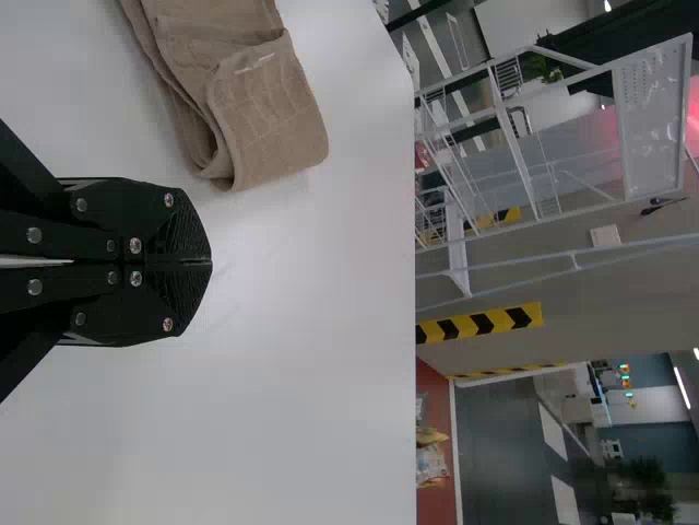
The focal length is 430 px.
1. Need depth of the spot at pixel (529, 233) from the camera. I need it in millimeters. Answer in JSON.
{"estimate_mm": 2354}
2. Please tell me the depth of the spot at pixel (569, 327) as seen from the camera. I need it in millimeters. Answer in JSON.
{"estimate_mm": 2202}
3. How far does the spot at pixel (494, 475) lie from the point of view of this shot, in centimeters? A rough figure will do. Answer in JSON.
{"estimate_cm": 352}
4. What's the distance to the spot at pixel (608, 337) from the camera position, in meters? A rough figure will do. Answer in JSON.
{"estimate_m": 2.29}
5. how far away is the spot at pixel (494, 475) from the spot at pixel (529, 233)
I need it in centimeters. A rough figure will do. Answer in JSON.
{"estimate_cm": 225}
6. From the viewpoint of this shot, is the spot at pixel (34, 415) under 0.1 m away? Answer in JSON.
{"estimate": false}
